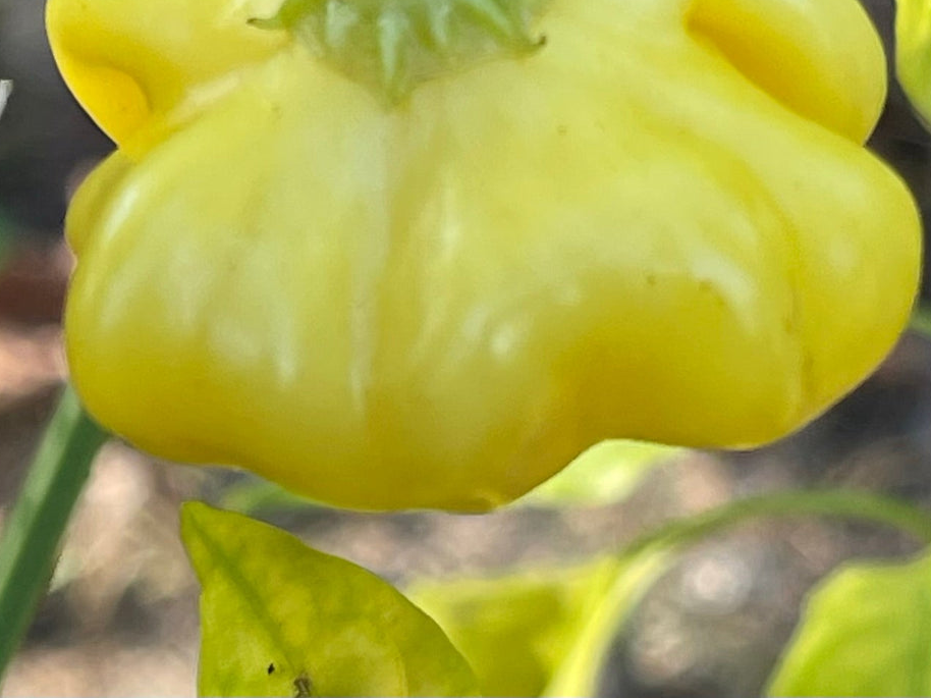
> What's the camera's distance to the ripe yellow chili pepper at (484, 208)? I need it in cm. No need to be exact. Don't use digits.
Thirteen centimetres
